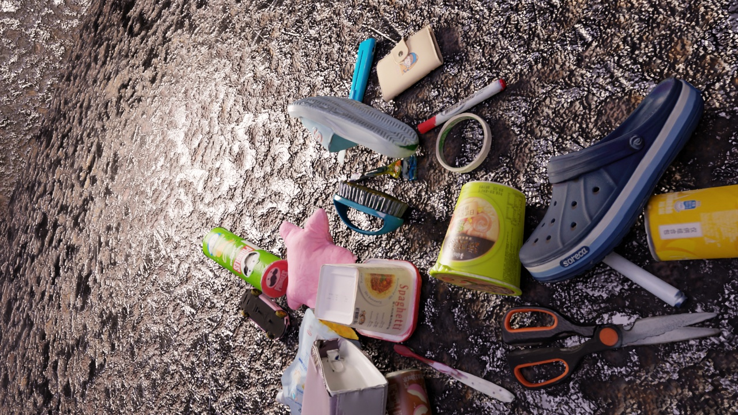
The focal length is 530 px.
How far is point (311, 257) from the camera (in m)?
0.822
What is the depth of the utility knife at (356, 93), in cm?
92.5
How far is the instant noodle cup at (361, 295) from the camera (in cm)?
74.7
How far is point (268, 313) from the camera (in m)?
0.947
